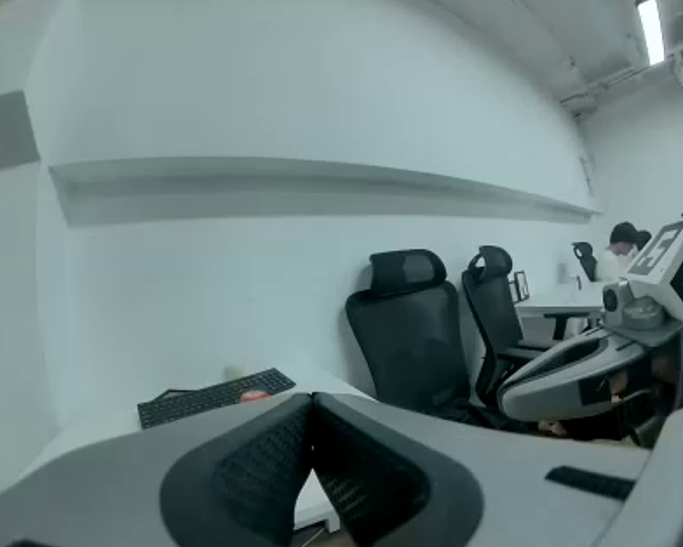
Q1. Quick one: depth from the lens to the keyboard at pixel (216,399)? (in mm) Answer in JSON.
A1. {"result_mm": 643}

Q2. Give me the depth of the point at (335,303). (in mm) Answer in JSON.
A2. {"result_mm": 1045}

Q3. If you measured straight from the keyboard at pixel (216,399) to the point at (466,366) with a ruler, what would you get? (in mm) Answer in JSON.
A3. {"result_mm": 1025}

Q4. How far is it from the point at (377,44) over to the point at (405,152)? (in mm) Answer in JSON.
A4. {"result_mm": 618}

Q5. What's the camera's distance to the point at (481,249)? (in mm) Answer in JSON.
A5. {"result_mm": 1270}

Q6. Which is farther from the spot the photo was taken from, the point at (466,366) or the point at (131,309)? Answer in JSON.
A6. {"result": "point at (466,366)"}

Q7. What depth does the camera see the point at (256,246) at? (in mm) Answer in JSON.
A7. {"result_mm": 908}

